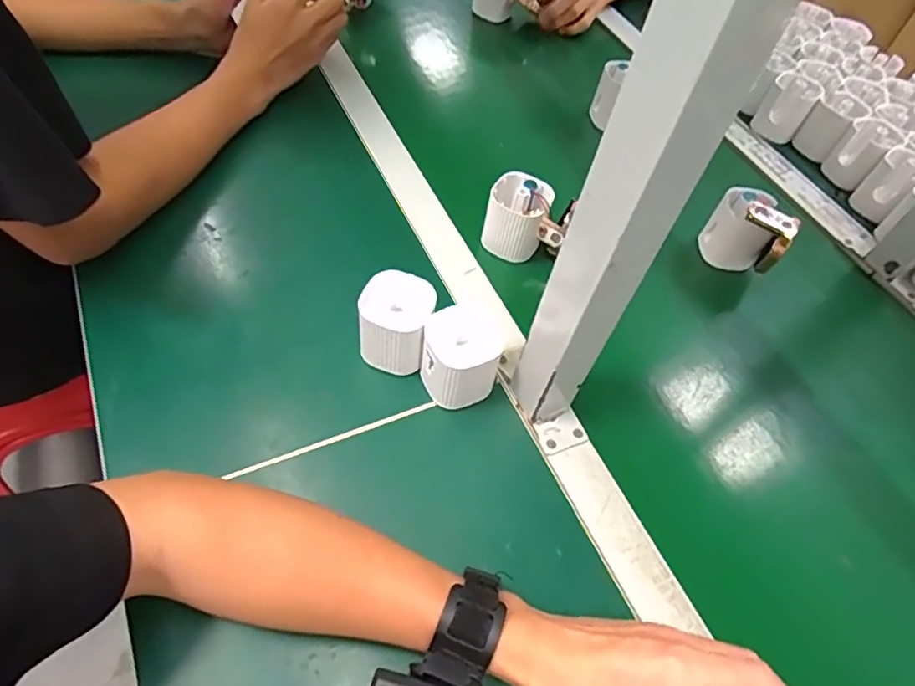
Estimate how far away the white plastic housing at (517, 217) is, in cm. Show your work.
Edge pixels: (529, 174), (501, 259)
True span ≈ 8.6 cm
Span in pixels = sqrt((529 - 501)^2 + (259 - 174)^2) = 89 px
Focal length ≈ 580 px
Distance from the camera = focal length * true span / span in pixels = 580 * 8.6 / 89 = 56.0 cm
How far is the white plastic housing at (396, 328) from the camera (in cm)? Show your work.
Edge pixels: (396, 269), (396, 376)
True span ≈ 8.5 cm
Span in pixels = 376 - 269 = 107 px
Distance from the camera = focal length * true span / span in pixels = 580 * 8.5 / 107 = 46.1 cm
